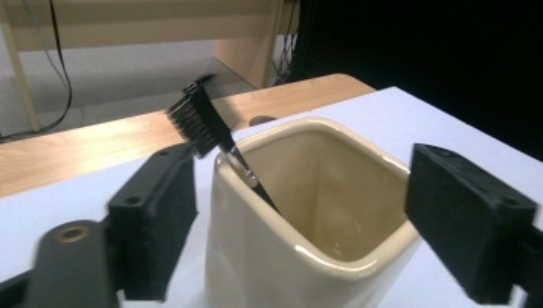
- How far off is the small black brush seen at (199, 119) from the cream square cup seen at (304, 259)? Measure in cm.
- 6 cm
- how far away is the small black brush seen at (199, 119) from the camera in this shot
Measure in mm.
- 110 mm
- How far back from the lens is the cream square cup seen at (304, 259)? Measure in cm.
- 11 cm
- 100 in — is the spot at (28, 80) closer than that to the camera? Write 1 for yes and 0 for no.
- 1
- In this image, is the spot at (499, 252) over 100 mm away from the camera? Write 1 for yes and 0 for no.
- 0
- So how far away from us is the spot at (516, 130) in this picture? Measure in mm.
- 965 mm
